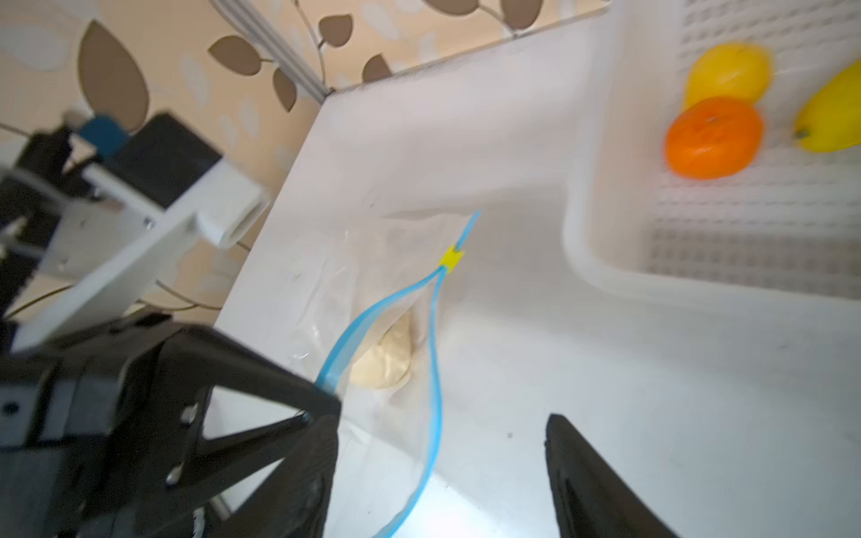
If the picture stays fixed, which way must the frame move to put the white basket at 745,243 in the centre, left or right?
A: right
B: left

A

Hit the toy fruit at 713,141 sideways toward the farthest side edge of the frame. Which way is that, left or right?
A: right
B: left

B

